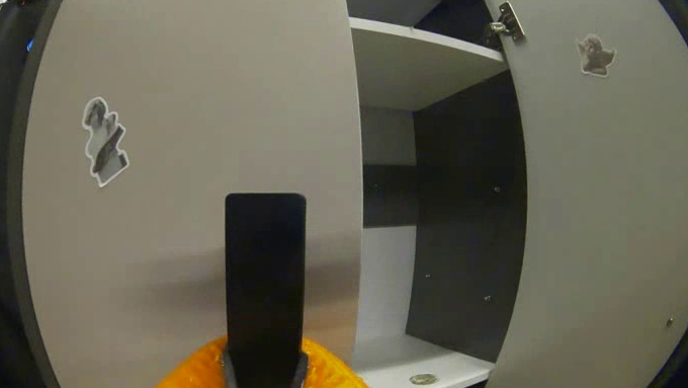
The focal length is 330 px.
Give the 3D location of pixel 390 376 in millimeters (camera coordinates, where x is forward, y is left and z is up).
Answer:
(375, -78, -276)

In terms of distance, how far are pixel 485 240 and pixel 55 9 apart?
0.568m

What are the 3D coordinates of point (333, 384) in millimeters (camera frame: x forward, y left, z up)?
(94, 0, -74)

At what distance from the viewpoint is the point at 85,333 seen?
6.29 inches

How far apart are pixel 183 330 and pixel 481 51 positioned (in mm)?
417

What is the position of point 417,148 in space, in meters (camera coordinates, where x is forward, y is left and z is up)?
(0.582, -0.137, 0.093)

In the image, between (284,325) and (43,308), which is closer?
(284,325)

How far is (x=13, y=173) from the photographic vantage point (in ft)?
0.465

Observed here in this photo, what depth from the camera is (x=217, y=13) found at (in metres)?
0.201

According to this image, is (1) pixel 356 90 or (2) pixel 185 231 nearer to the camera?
(2) pixel 185 231

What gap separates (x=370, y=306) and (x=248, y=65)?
52.3cm

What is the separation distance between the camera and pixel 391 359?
0.451 metres

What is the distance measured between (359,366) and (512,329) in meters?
0.234

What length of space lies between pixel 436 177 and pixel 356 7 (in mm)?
337

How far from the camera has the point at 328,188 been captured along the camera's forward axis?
221mm

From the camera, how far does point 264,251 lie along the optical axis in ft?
0.374

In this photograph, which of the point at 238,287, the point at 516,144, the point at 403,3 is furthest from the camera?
the point at 403,3

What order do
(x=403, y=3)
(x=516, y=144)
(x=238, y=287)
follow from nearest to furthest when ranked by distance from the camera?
1. (x=238, y=287)
2. (x=516, y=144)
3. (x=403, y=3)

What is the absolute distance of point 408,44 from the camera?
0.991ft

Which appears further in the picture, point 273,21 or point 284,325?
point 273,21

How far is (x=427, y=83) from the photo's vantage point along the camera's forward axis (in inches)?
16.56

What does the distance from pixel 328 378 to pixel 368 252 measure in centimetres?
47.7

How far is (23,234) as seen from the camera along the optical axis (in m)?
0.145
